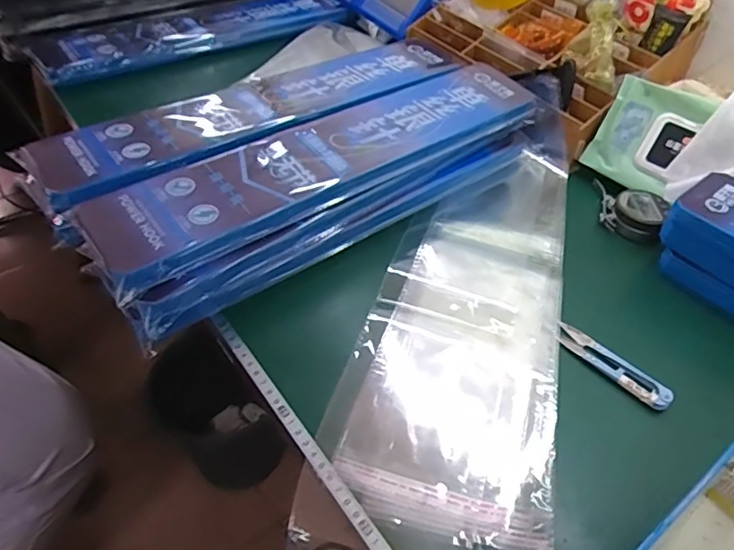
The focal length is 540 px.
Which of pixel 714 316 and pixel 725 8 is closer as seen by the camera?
pixel 714 316

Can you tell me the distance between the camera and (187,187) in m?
0.451

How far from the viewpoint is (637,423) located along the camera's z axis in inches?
15.16

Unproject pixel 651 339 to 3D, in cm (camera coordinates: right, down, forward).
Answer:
(23.7, 5.4, 43.4)

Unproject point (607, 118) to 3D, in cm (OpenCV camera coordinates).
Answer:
(25.9, -16.8, 56.8)

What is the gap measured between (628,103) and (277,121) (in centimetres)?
36.2

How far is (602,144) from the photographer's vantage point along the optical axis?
1.883 ft

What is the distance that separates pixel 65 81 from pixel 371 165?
42.9 cm

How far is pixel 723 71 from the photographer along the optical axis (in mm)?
603

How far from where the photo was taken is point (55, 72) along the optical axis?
0.672 m

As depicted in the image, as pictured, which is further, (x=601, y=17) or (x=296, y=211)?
(x=601, y=17)

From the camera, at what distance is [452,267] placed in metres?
0.490

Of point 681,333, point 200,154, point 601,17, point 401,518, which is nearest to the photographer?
point 401,518

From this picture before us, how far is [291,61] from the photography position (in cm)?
72.1

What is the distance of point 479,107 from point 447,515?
1.298 ft

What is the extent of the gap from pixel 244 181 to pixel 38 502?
0.465 metres

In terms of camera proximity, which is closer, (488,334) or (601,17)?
(488,334)

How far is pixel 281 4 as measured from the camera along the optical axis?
0.852 metres

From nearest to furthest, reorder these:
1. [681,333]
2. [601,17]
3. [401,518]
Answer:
[401,518] < [681,333] < [601,17]

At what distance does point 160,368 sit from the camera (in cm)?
100.0

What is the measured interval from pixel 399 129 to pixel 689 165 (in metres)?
0.298

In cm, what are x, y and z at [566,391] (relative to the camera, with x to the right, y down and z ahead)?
(15.1, 8.8, 39.8)

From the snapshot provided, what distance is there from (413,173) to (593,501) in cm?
31.9
